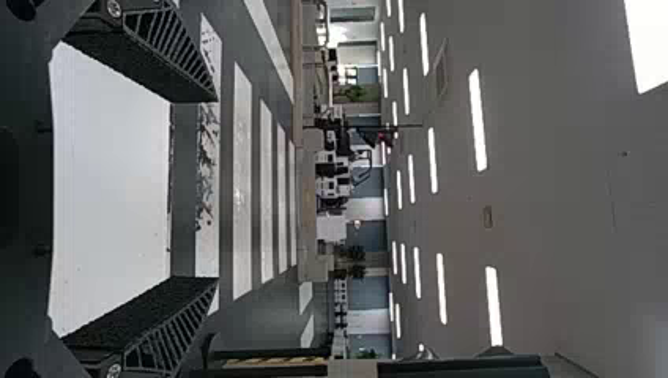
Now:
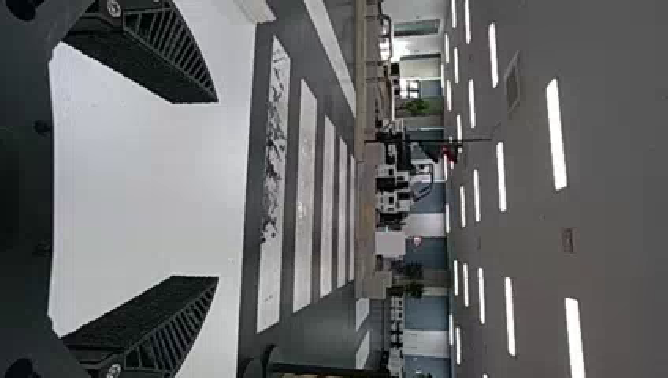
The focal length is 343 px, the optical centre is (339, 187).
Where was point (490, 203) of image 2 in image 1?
[423, 186]
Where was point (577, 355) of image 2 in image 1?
[495, 316]
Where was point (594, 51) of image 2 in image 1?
[508, 44]
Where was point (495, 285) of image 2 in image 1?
[428, 262]
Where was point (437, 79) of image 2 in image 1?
[374, 66]
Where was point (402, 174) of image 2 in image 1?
[341, 159]
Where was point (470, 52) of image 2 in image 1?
[403, 41]
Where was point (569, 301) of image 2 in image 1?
[489, 270]
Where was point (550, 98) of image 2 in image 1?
[473, 86]
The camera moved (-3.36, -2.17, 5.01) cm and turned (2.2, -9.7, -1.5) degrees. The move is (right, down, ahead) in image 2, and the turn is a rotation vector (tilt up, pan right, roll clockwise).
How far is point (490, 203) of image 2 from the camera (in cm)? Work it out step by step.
In image 1: (423, 186)
Lens distortion: small
Without the rotation = (423, 186) rotated by (-2.2, 9.7, 1.5) degrees = (488, 203)
Disparity in x = 488 - 490 = -2 px, too small to triangulate
Depth ≈ 712.0 cm
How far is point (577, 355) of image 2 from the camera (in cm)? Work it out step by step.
In image 1: (495, 316)
Lens distortion: small
Without the rotation = (495, 316) rotated by (-2.2, 9.7, 1.5) degrees = (571, 351)
Disparity in x = 571 - 577 = -6 px, too small to triangulate
Depth ≈ 340.5 cm
